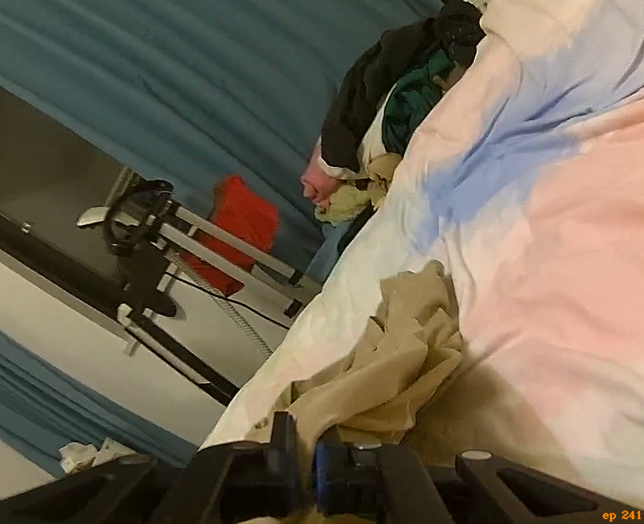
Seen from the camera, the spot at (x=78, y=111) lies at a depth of 1.52 m.
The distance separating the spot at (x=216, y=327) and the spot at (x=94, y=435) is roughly 0.78 m.
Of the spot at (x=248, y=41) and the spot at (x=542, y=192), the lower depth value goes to the spot at (x=542, y=192).
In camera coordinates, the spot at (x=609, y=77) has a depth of 0.35 m.
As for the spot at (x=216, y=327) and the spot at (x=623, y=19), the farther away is the spot at (x=216, y=327).
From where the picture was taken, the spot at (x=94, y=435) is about 1.97 m away.
